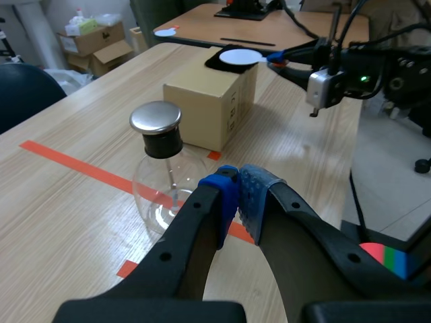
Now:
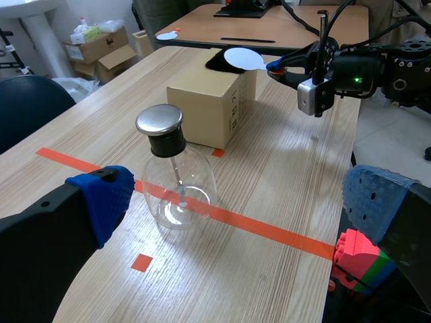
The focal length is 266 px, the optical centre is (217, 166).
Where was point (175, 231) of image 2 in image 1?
hidden
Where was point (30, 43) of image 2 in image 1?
[23, 31]
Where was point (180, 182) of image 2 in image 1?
[175, 185]
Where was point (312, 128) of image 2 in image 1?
[312, 135]
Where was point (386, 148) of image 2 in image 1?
[378, 158]
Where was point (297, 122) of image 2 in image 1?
[297, 127]
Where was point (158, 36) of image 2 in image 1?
[156, 32]
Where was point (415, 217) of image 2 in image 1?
on the gripper
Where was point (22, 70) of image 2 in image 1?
[12, 58]
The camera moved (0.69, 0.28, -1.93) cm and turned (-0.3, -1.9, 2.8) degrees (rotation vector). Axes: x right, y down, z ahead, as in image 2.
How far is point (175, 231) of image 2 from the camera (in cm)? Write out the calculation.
Same point in image 1: hidden, so can't triangulate
Depth by eye ≈ 35.2 cm
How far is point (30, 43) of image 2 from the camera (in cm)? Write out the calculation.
Same point in image 1: (23, 31)
Lens distortion: small
Without the rotation = (23, 31) rotated by (0.3, 1.9, -2.8) degrees = (30, 42)
Shift in y = 42 − 43 = -1 px, too small to triangulate
Depth by eye ≈ 203.7 cm
